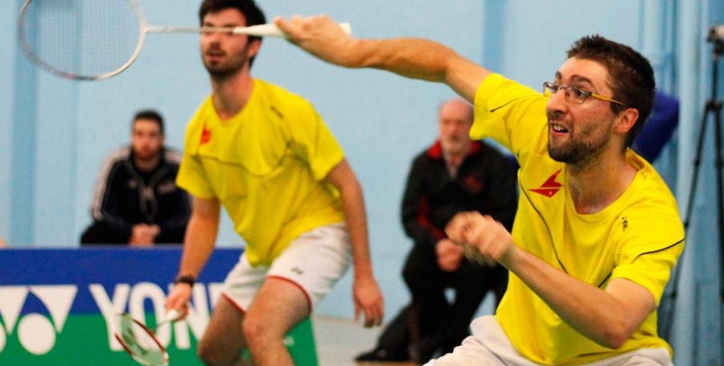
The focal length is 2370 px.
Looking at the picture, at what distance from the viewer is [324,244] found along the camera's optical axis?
10071 millimetres

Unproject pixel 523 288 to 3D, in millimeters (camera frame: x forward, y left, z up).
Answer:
(7664, -521, -341)

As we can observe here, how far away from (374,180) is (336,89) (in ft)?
2.99

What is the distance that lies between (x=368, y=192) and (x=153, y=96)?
296cm

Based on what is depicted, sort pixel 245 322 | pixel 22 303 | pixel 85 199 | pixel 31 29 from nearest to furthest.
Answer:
pixel 245 322 → pixel 22 303 → pixel 31 29 → pixel 85 199

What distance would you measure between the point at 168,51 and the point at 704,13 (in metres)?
7.31

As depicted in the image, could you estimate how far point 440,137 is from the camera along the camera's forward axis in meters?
15.7

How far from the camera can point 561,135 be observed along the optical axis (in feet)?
23.4

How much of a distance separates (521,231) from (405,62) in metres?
0.67

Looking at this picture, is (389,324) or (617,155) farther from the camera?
(389,324)

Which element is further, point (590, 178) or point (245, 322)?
point (245, 322)

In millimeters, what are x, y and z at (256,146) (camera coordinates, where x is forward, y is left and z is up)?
(10064, 449, 154)

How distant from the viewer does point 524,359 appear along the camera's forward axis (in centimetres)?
759

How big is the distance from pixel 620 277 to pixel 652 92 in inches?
39.5

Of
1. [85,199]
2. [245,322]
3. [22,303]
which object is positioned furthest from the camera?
[85,199]

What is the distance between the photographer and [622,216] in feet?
23.2

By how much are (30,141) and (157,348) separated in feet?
44.3

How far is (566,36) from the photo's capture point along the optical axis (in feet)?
58.8

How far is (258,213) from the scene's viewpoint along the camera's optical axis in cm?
1019

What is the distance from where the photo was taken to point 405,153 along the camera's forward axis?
1968 cm

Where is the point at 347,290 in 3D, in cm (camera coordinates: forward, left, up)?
(2041, 12, -93)

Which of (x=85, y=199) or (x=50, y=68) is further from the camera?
(x=85, y=199)

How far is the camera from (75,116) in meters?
23.5
